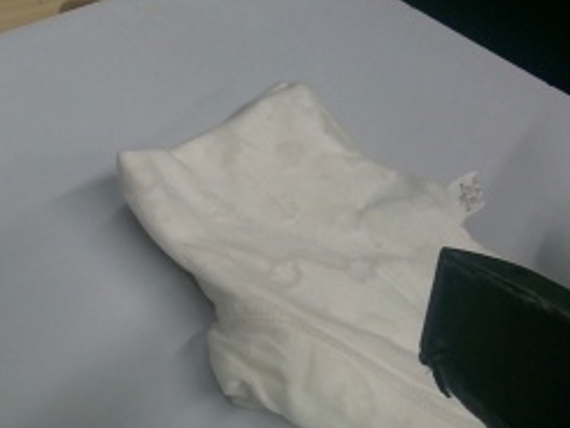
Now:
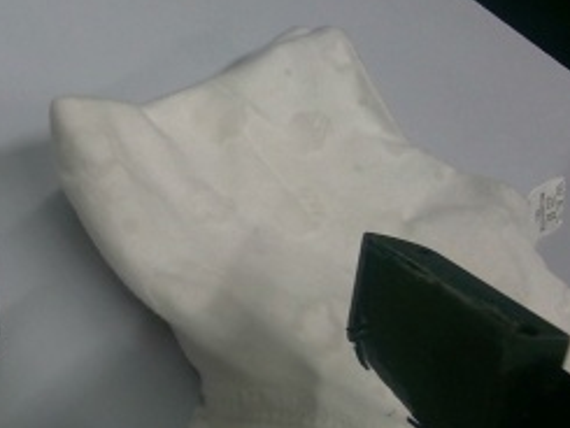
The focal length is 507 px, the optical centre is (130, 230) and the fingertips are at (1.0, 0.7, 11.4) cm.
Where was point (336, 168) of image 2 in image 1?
[308, 178]
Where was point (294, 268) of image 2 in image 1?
[273, 242]
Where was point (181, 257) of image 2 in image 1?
[199, 236]
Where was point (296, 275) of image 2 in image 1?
[274, 246]
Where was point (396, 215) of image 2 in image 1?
[352, 206]
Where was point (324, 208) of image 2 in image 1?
[298, 205]
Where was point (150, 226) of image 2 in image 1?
[178, 220]
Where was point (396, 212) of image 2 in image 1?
[352, 204]
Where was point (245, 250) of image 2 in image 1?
[240, 232]
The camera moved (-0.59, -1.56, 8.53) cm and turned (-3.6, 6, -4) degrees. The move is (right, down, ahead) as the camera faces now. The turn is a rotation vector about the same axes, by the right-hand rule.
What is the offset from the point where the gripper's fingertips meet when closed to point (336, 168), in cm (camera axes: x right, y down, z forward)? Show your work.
Same point in image 1: (308, 178)
Lens distortion: small
Without the rotation = (308, 178) rotated by (3.6, -6, 4) degrees = (256, 158)
Shift in x = 256 - 336 = -80 px
Pixels from centre = 256 - 130 = 126 px
Depth = (focal length * move right - pixels from centre * move ahead) / shift = (507 * (-0.59) - 126 * 8.53) / (-80) = (-299.13 - 1074.78) / (-80) = -1373.91 / (-80) = 17.2 cm
Right of the camera = (x - centre x) * depth / focal length = (336 - 130) * 17.2 / 507 = 7.0 cm
Down from the camera = (y - centre y) * depth / focal length = (168 - 230) * 17.2 / 507 = -2.1 cm
Offset = (right, down, depth) - fingertips = (7.0, -2.1, 17.2) - (1.0, 0.7, 11.4) = (6.0, -2.8, 5.8) cm
Between the fingers? no
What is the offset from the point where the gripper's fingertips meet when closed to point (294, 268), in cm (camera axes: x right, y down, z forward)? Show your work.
Same point in image 1: (273, 242)
Lens distortion: small
Without the rotation = (273, 242) rotated by (3.6, -6, 4) degrees = (217, 218)
Shift in x = 217 - 294 = -77 px
Pixels from centre = 217 - 130 = 87 px
Depth = (focal length * move right - pixels from centre * move ahead) / shift = (507 * (-0.59) - 87 * 8.53) / (-77) = (-299.13 - 742.11) / (-77) = -1041.24 / (-77) = 13.5 cm
Right of the camera = (x - centre x) * depth / focal length = (294 - 130) * 13.5 / 507 = 4.4 cm
Down from the camera = (y - centre y) * depth / focal length = (268 - 230) * 13.5 / 507 = 1.0 cm
Offset = (right, down, depth) - fingertips = (4.4, 1.0, 13.5) - (1.0, 0.7, 11.4) = (3.4, 0.3, 2.1) cm
Between the fingers? no
